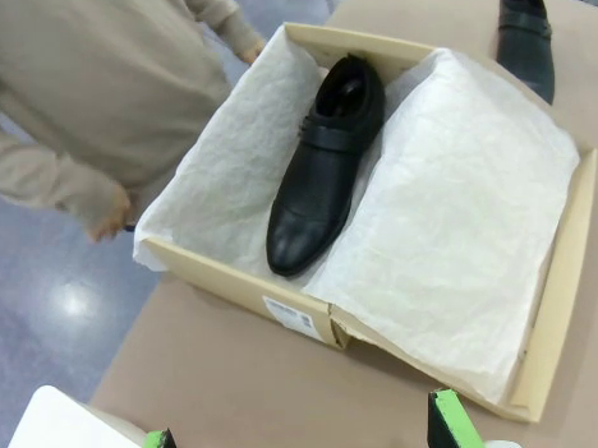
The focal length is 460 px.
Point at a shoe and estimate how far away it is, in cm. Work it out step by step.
Position in the image: (345, 119)
Opposite edges: (293, 156), (354, 179)
Size in pixels = sqrt((354 - 293)^2 + (179 - 156)^2) = 65 px
True size: about 7.3 cm
Depth = focal length * true size / size in pixels = 460 * 7.3 / 65 = 51.7 cm
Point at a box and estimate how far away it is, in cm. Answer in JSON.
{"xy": [317, 318], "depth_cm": 39.0}
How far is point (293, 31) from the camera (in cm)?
53.5
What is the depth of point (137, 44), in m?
0.57
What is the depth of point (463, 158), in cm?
42.1
